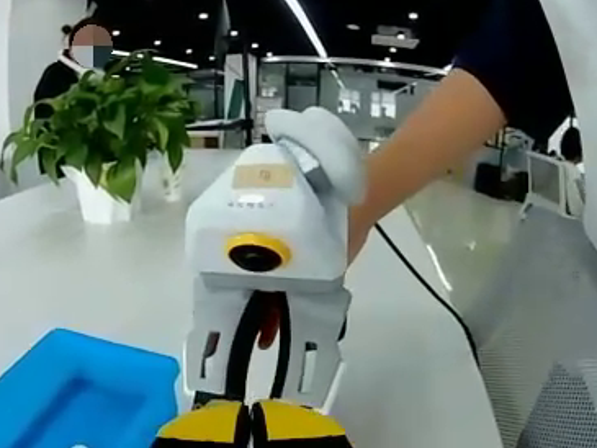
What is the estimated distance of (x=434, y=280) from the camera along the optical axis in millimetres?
466

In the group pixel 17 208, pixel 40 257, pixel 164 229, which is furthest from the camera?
pixel 17 208

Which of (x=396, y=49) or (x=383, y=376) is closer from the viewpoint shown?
(x=383, y=376)

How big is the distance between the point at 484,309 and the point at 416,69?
19.778ft

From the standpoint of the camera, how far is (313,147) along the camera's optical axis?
0.147m

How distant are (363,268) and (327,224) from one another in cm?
35.9

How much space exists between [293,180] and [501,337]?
1.008 ft

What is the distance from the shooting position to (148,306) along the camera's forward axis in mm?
361

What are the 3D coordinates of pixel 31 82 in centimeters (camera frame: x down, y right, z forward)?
(-136.2, -234.1, 224.9)

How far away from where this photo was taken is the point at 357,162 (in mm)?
150

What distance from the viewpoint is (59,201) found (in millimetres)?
760

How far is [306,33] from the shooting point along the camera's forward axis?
510.3 centimetres

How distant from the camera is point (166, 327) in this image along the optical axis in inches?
12.91

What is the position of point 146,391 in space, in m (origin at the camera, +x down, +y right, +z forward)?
(0.128, -0.112, 0.221)

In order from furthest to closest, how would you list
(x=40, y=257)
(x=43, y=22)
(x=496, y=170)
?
1. (x=496, y=170)
2. (x=43, y=22)
3. (x=40, y=257)

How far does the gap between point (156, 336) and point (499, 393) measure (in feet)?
1.151

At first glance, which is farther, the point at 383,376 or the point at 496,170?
the point at 496,170

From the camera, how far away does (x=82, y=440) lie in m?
0.175

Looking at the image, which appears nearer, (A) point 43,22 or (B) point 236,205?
(B) point 236,205

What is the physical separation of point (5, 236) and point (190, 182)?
0.564 m

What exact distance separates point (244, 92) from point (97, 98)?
1.498 metres

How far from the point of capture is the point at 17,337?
0.862ft

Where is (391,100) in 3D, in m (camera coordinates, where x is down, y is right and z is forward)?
(-2.066, 1.609, 5.421)
